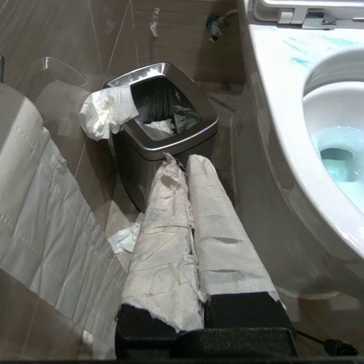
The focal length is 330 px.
Query: What distance separates the point at (284,172) from the camera (m)?
Result: Looks like 0.440 m.
Query: Tell me the distance from the camera to the point at (170,96). (in m)
Result: It's roughly 0.728 m from the lens.
Query: In terms of distance to the camera, which is greater: the point at (361,38) or the point at (150,41)?
Result: Looks like the point at (150,41).
Query: Depth-wise, the point at (226,113) or the point at (354,308): which comes first?
Result: Should be the point at (354,308).
Query: How far into the scene is the point at (230,78), counting from the camera (m)?
Result: About 1.098 m from the camera.
